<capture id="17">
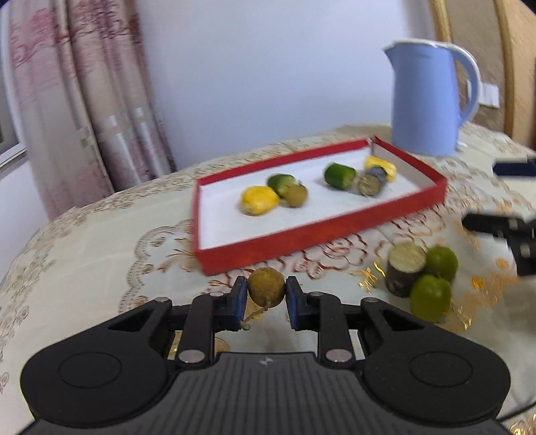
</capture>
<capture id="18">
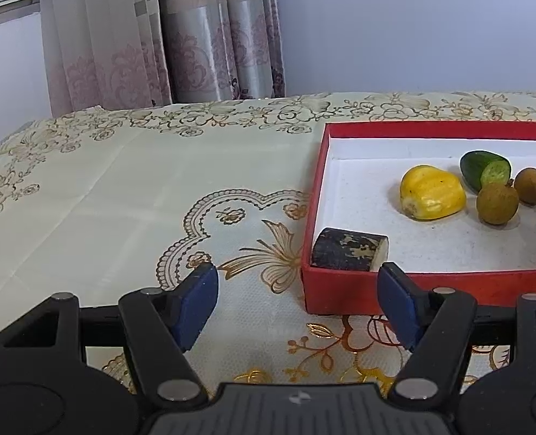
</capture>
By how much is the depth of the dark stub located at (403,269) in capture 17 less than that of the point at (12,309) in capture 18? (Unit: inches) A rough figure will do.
3 in
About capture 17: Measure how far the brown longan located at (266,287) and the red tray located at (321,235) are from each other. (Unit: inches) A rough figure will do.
about 5 in
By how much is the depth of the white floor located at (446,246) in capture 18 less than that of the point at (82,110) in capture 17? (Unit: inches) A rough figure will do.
13 in
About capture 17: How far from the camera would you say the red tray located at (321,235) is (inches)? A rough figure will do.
about 10 in
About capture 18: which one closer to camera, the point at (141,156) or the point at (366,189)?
the point at (366,189)
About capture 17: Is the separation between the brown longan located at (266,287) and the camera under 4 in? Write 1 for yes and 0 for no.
0
